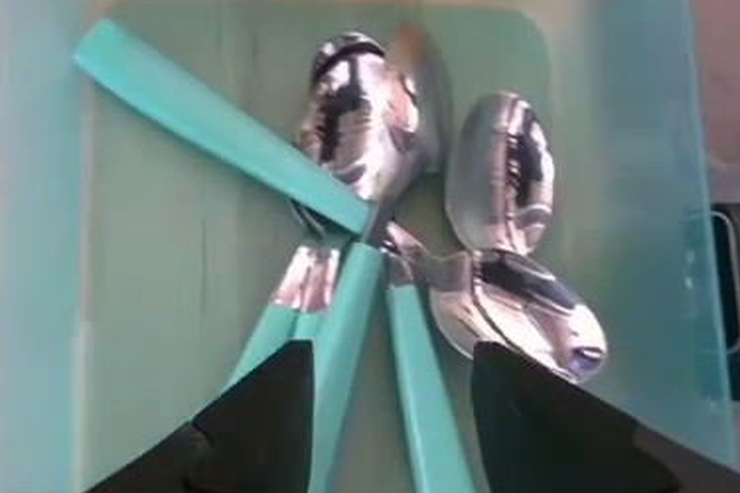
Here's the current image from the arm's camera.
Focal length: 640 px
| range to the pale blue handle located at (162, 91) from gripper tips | 5 inches |
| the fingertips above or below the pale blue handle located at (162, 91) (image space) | below |
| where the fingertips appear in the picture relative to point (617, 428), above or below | above |
